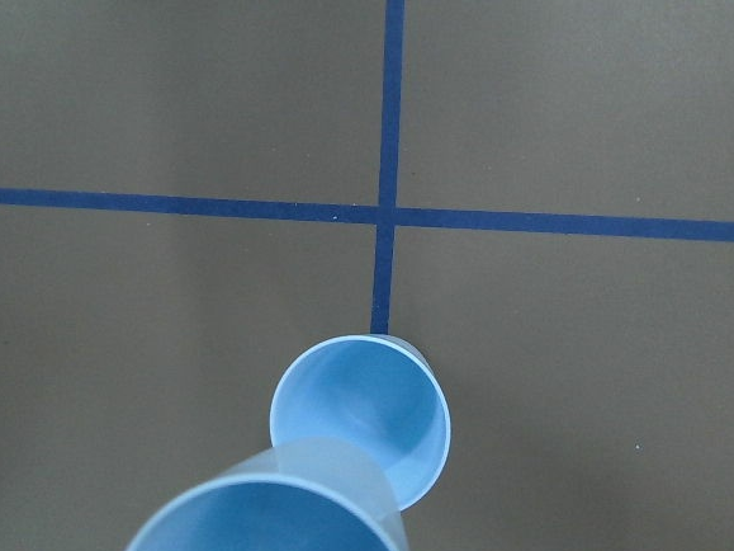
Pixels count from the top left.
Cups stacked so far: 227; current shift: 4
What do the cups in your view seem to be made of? They seem to be made of plastic.
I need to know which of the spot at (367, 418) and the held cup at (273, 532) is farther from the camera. The spot at (367, 418)
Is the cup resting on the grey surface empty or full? Empty
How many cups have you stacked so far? 227 cups
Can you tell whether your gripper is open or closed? No, the gripper's fingers aren't visible in this view, so I can't tell for sure.
